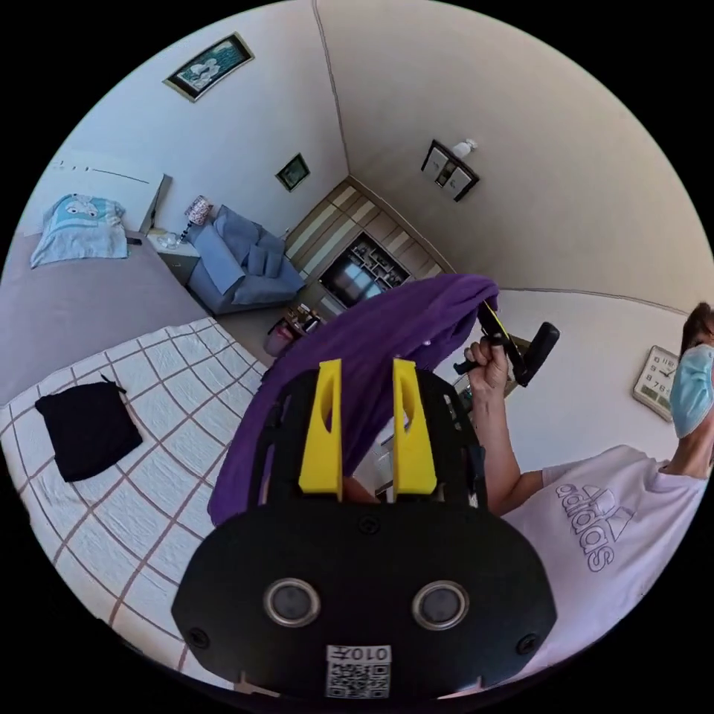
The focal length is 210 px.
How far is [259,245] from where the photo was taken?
2.62m

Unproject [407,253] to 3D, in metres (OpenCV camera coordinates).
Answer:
(1.047, -2.378, 4.068)

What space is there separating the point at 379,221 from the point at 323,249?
1330 mm

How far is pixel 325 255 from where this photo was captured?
4056 mm

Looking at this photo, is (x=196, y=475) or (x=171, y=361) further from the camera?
(x=171, y=361)

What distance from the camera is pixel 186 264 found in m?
1.51

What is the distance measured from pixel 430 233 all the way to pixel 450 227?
2.508 feet

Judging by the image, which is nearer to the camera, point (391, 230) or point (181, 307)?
point (181, 307)

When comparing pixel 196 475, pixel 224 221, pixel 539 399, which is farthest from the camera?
pixel 224 221

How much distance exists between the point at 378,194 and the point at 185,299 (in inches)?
158.49

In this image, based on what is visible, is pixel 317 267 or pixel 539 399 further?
pixel 317 267

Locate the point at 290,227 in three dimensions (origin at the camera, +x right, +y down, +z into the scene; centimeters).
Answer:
(-137.8, -271.2, 352.8)

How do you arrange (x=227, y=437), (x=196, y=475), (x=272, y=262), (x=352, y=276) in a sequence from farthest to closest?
(x=352, y=276) → (x=272, y=262) → (x=227, y=437) → (x=196, y=475)

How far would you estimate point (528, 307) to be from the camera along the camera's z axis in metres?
2.16

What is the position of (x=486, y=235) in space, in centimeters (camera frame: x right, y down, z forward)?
(172.9, -174.0, 220.0)

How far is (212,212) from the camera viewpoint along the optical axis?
1.65 meters

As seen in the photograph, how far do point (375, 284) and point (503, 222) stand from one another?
298.9cm

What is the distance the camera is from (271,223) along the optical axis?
2880 millimetres

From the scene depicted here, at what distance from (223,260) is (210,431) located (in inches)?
71.41

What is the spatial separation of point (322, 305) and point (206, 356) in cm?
374.3

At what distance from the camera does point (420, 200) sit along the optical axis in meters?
2.61

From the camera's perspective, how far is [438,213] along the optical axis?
2623 mm

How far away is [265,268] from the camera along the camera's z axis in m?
2.99
